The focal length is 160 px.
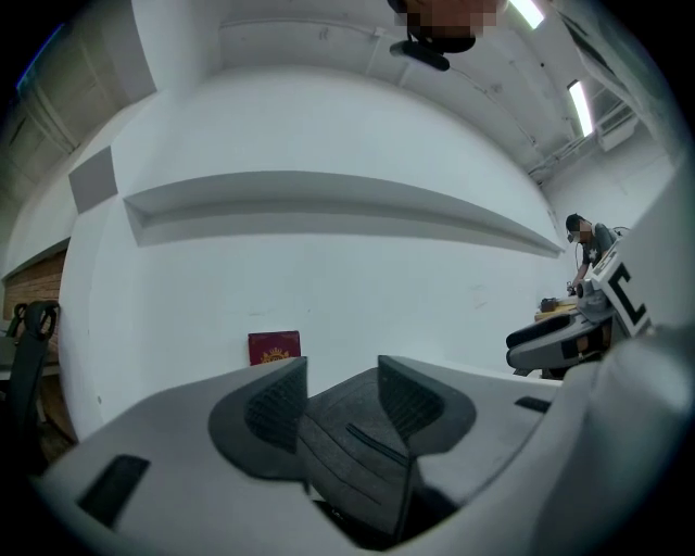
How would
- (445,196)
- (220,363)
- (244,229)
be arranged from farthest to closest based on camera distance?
(445,196) > (244,229) > (220,363)

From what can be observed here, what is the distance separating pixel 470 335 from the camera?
69.3 cm

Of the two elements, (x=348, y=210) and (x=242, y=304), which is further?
(x=348, y=210)

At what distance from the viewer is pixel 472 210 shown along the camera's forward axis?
74.4 centimetres

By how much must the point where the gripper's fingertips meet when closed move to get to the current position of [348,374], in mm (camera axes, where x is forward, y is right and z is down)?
(407, -1, 275)

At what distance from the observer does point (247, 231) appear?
0.53 meters

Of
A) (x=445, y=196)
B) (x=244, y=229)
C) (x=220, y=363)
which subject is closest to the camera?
(x=220, y=363)

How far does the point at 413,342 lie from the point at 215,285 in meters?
0.76

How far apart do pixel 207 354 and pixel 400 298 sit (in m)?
0.72

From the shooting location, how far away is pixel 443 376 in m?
0.06

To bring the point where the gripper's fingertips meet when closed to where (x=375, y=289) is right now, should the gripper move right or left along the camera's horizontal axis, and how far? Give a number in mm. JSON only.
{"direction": "right", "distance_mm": 101}

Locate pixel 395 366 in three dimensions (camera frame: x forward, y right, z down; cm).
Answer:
(8.3, 2.8, 4.9)

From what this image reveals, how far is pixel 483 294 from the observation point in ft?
2.54

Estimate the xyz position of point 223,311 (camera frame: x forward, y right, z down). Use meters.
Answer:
(0.459, -0.402, 0.107)

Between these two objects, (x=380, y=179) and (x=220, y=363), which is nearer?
(x=220, y=363)

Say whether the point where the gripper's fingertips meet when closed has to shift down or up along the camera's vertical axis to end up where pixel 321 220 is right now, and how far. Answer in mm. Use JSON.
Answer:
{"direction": "up", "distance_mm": 276}

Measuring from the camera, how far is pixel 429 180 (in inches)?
24.34

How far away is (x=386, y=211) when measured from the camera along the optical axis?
2.295 feet

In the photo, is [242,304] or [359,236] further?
[359,236]

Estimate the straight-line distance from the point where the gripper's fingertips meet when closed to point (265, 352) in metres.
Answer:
0.44

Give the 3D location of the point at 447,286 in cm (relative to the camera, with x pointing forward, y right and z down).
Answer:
(70.8, 48.4, 3.6)

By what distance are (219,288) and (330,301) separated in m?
0.38

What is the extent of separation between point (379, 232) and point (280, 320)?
508 mm

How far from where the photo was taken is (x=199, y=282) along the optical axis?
0.45 meters

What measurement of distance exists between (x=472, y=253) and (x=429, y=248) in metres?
0.36

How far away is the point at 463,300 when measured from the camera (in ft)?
2.36

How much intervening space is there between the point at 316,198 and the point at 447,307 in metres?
0.75
